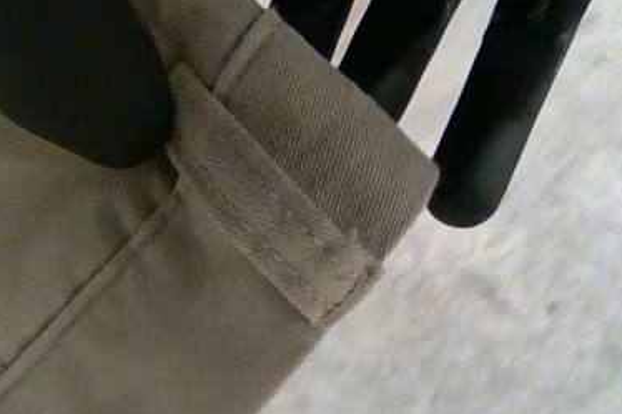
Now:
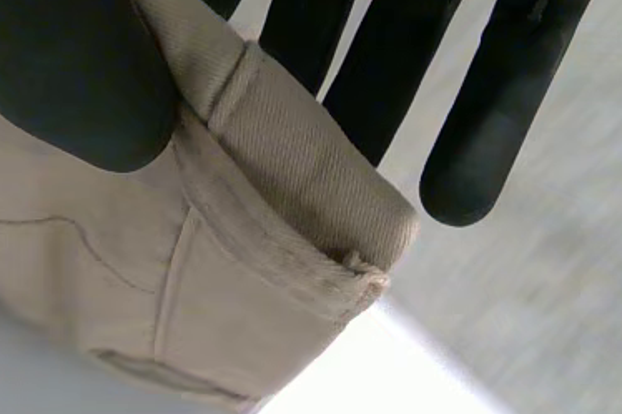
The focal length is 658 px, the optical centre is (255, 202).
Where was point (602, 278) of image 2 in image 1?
out of view
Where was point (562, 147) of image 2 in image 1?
out of view
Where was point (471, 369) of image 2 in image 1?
out of view
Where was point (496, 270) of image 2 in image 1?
out of view
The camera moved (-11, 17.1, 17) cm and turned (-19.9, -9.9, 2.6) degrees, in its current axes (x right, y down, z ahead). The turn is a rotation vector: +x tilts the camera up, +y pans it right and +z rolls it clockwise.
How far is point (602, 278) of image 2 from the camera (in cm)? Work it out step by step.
In image 1: out of view, so can't triangulate
Depth by eye ≈ 58.1 cm
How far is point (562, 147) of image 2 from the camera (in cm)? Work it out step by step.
In image 1: out of view, so can't triangulate
Depth by eye ≈ 57.3 cm
